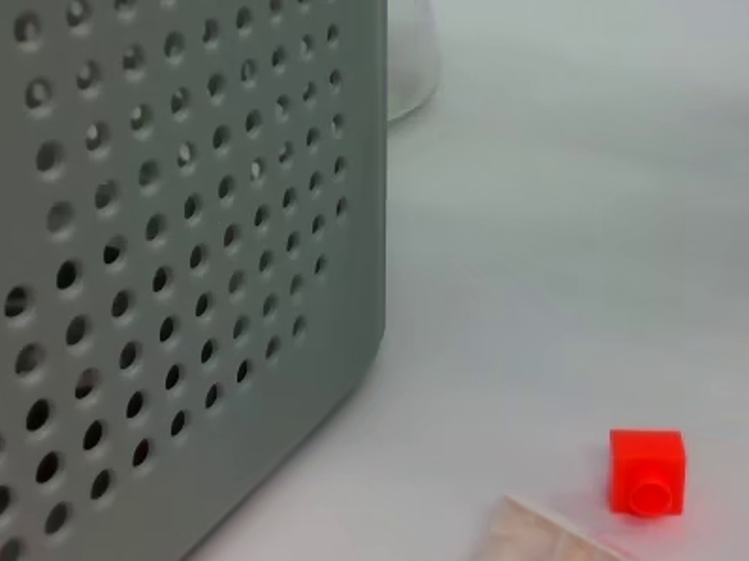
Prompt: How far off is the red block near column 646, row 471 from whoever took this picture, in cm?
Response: 24.8 cm.

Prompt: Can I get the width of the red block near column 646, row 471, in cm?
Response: 1.6 cm.

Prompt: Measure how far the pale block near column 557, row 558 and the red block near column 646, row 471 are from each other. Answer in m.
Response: 0.034 m.

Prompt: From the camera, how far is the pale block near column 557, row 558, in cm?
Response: 22.5 cm.

